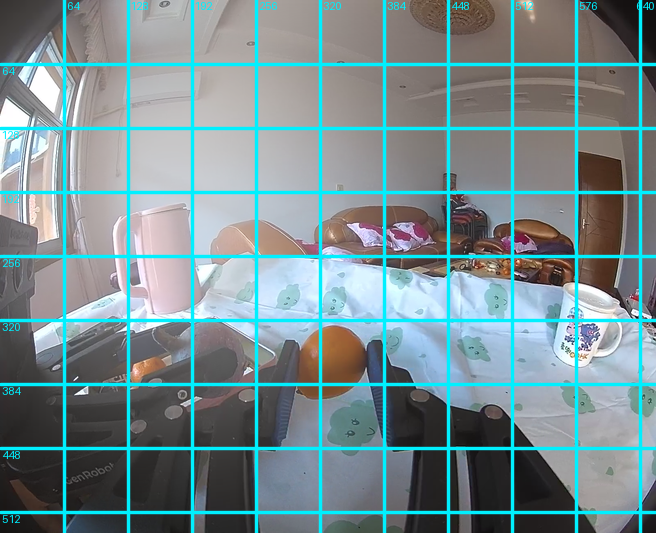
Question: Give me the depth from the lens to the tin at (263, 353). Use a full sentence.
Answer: The camera is separated from the tin at (263, 353) by 25.2 centimetres.

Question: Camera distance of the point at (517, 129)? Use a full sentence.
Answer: The estimated depth of the point at (517, 129) from the camera is 272.0 centimetres.

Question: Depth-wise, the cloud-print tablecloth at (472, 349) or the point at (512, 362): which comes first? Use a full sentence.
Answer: When the cloud-print tablecloth at (472, 349) and the point at (512, 362) are compared by distance to the camera, the closer is the point at (512, 362).

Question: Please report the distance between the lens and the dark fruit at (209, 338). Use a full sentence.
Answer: Relative to the camera, the dark fruit at (209, 338) sits at a depth of 12.7 centimetres.

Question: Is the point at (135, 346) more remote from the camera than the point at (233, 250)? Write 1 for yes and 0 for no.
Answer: 0

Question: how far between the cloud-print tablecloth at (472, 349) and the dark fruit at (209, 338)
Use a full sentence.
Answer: The cloud-print tablecloth at (472, 349) and the dark fruit at (209, 338) sit about 31.3 centimetres from each other.

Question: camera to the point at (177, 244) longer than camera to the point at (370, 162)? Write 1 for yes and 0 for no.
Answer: 0

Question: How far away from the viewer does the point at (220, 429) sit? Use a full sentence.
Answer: The point at (220, 429) lies at roughly 6.0 centimetres from the camera.

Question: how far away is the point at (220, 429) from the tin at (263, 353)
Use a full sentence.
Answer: The point at (220, 429) lies at a distance from the tin at (263, 353) of about 19.9 centimetres.

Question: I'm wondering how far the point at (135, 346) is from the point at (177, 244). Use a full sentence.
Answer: The actual distance between the point at (177, 244) and the point at (135, 346) is close to 37.9 centimetres.

